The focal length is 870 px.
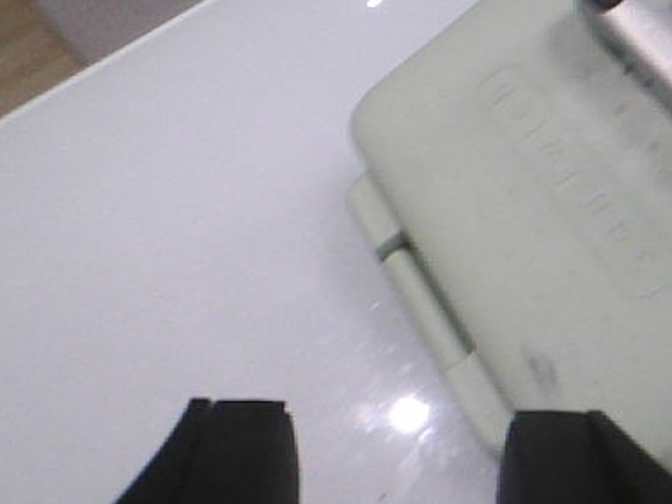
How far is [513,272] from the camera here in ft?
1.243

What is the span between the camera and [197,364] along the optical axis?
0.551 metres

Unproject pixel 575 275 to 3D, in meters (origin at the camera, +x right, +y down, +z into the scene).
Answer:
(0.101, 0.010, 0.361)

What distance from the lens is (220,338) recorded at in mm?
555

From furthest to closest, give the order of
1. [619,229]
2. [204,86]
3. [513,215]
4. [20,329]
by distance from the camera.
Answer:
[204,86] > [20,329] > [513,215] > [619,229]

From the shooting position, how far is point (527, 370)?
357 millimetres

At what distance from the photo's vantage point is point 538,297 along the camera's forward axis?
367 millimetres

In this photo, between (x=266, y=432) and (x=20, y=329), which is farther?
(x=20, y=329)

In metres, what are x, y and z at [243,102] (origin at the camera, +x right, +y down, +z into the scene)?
(-0.069, -0.113, 0.666)

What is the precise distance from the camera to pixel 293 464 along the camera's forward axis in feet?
0.360

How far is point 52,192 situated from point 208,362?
0.750 ft

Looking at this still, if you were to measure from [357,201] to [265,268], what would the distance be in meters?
0.130

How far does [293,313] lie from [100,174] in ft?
0.744

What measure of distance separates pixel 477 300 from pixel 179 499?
30.3 centimetres

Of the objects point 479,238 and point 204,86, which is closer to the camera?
point 479,238

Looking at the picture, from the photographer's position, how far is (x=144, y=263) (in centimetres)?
61.5

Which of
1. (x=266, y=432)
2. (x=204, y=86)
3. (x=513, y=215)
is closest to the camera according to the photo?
(x=266, y=432)

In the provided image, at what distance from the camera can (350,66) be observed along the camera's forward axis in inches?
25.32

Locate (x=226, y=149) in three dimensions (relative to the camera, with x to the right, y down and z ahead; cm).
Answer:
(-8.0, -7.5, 64.5)

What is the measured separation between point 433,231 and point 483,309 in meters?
0.051

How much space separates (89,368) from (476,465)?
0.890 ft

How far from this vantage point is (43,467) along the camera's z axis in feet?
1.815

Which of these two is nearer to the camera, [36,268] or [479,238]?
[479,238]
